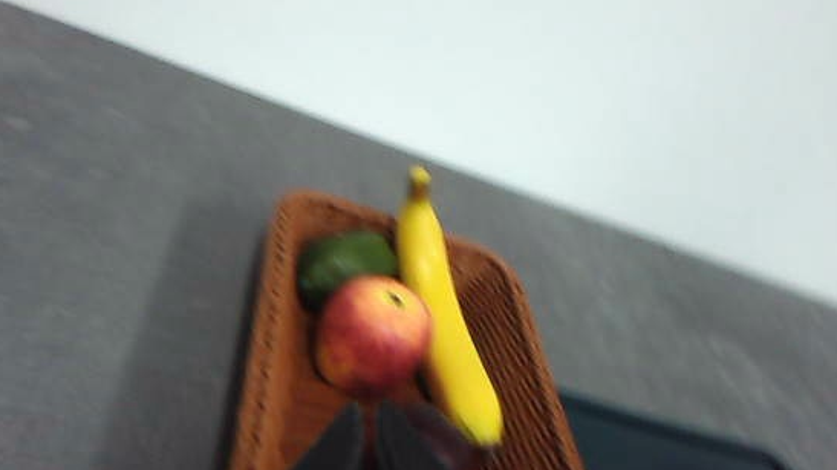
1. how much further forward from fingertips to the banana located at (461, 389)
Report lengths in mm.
Approx. 265 mm
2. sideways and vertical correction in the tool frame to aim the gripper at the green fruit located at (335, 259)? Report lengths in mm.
Left: 23 mm / down: 91 mm
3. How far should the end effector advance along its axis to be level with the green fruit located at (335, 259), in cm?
Approx. 32.3 cm
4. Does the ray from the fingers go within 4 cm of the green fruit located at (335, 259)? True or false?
False
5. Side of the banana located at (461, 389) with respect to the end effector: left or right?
Right
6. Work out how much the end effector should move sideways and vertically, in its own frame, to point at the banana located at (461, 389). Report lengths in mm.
Right: 55 mm / down: 154 mm
